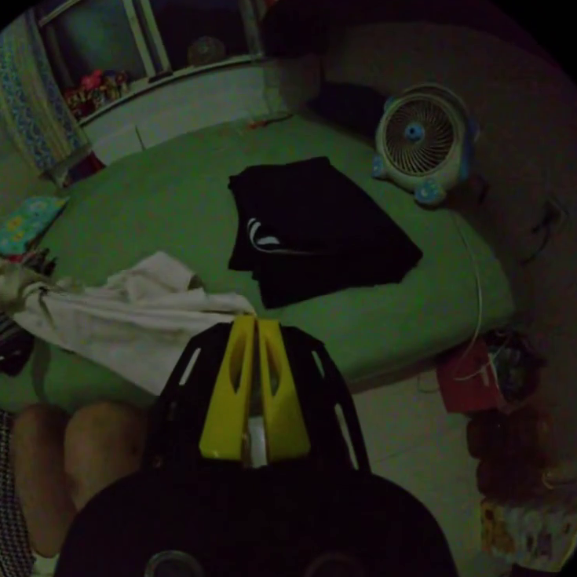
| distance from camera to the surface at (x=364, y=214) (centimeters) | 44.9 |
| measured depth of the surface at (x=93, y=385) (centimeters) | 30.6 |
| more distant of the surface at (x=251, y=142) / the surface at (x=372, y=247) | surface at (x=251, y=142) |
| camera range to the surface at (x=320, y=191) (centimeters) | 48.9 |
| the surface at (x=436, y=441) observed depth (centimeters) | 65.1 |
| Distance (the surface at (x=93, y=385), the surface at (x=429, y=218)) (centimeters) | 87.7 |
